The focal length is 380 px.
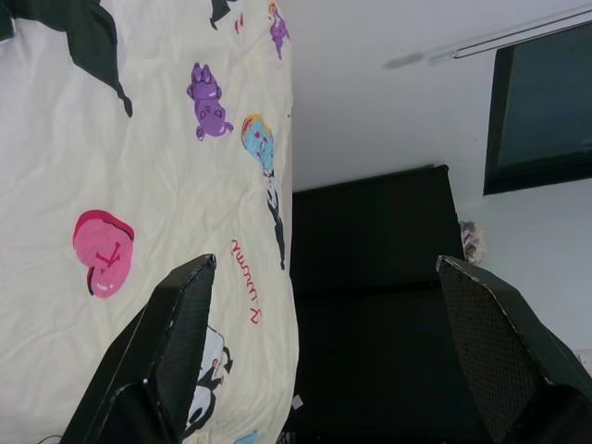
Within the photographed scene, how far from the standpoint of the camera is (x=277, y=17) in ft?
2.734

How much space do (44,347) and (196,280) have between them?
244mm

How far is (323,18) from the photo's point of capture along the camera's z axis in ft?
2.997

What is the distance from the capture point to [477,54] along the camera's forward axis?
101.1 centimetres

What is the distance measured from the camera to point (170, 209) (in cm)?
41.7

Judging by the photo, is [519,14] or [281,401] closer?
[281,401]

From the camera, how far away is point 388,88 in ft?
3.637

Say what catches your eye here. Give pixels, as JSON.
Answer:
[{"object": "dark panel", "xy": [378, 304]}]

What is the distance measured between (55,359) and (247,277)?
335 millimetres

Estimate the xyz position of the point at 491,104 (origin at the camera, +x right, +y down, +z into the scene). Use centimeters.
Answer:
(64.3, -36.0, 120.6)

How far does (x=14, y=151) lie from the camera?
246mm

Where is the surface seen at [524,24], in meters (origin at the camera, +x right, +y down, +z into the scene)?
(0.586, -0.488, 0.943)

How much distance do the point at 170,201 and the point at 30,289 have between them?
185 millimetres

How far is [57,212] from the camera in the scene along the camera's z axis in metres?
0.275

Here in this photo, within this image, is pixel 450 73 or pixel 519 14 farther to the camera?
pixel 450 73

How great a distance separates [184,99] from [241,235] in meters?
0.225

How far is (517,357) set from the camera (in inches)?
2.83

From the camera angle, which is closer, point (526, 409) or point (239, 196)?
point (526, 409)
